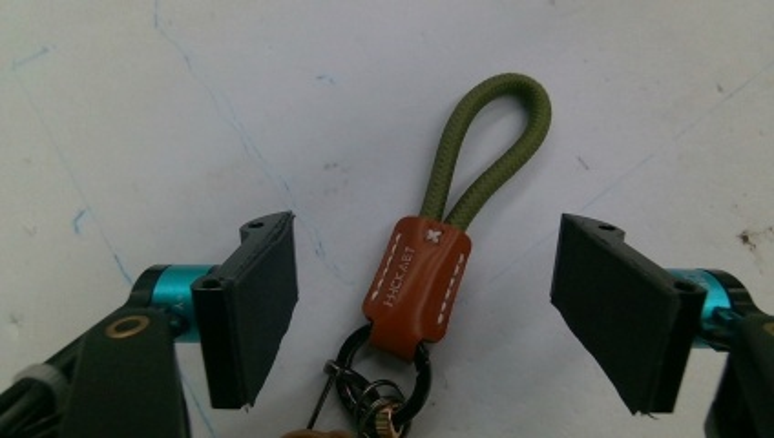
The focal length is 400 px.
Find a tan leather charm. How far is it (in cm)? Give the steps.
Pixel: (411, 292)
Endpoints: (389, 351), (444, 223)
Size in the image = sqrt((444 - 389)^2 + (351 - 223)^2) = 139 px
Actual size: about 3.9 cm
Depth = focal length * actual size / size in the image = 400 * 3.9 / 139 = 11.2 cm
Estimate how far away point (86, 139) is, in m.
0.135
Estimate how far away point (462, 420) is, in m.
0.112
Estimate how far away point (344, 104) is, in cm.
14.2
